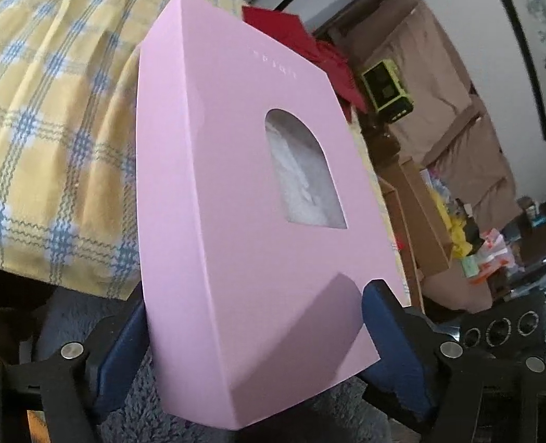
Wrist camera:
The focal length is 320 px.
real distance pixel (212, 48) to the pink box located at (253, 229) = 74 millimetres
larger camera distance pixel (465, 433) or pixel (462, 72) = pixel (462, 72)
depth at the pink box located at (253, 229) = 94 millimetres
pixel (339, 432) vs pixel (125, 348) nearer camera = pixel (125, 348)
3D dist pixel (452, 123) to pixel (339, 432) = 1373 millimetres
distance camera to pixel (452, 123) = 1214 millimetres
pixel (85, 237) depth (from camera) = 112 millimetres
